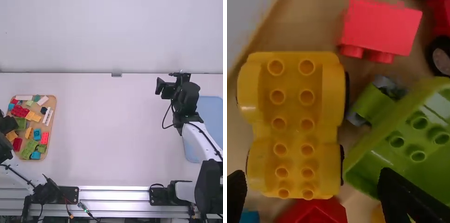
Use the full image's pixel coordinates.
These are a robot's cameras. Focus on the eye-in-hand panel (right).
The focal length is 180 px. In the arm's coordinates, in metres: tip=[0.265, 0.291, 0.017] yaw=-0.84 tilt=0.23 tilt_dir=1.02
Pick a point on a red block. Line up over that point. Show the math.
Red block: pixel (317, 212)
Spot straight below the gripper: (314, 167)
Gap right in the picture ≈ 0.002 m
Gap up in the picture ≈ -0.045 m
Picture right, in the arm's axes = (cos(yaw), sin(yaw)) = (cos(-0.84), sin(-0.84)) = (0.667, -0.745)
Picture up, in the arm's axes = (-sin(yaw), cos(yaw)) = (0.745, 0.667)
Move = gap right × picture right + gap up × picture up = 0.002 × (0.667, -0.745) + (-0.045) × (0.745, 0.667) = (-0.032, -0.032) m
New position = tip + move = (0.265, 0.291) + (-0.032, -0.032) = (0.233, 0.259) m
Distance to move = √((-0.032)² + (-0.032)²) = 0.045 m
Lined up before the move (within 0.02 m)? 0.045 ≥ 0.02, so no
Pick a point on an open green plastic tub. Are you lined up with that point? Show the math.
Open green plastic tub: pixel (426, 160)
Spot straight below the gripper: (314, 167)
Gap right in the picture ≈ 0.063 m
Gap up in the picture ≈ 0.007 m
Picture right, in the arm's axes = (cos(yaw), sin(yaw)) = (cos(-0.84), sin(-0.84)) = (0.667, -0.745)
Picture up, in the arm's axes = (-sin(yaw), cos(yaw)) = (0.745, 0.667)
Move = gap right × picture right + gap up × picture up = 0.063 × (0.667, -0.745) + 0.007 × (0.745, 0.667) = (0.047, -0.042) m
New position = tip + move = (0.265, 0.291) + (0.047, -0.042) = (0.312, 0.249) m
Distance to move = √(0.047² + (-0.042)²) = 0.063 m
Lined up (within 0.02 m)? 0.063 ≥ 0.02, so no
